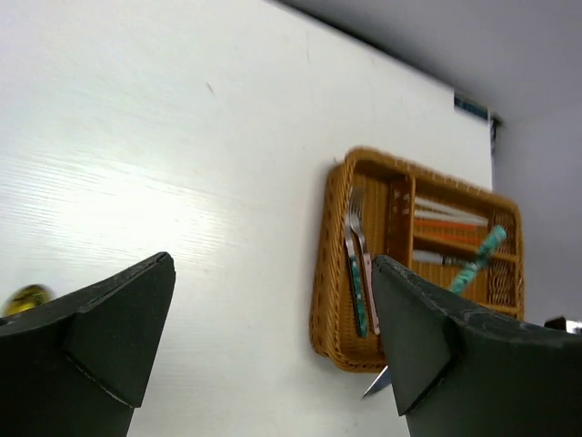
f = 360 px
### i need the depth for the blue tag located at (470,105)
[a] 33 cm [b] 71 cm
[b] 71 cm

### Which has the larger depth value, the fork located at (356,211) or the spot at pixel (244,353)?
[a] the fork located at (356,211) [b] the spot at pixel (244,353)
[a] the fork located at (356,211)

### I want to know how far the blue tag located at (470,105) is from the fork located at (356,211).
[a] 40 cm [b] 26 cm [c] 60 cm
[a] 40 cm

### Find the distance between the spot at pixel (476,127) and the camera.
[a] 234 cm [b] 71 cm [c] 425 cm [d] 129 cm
[b] 71 cm

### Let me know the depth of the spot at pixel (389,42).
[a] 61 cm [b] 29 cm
[a] 61 cm

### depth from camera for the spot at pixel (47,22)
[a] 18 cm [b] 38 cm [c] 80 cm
[b] 38 cm

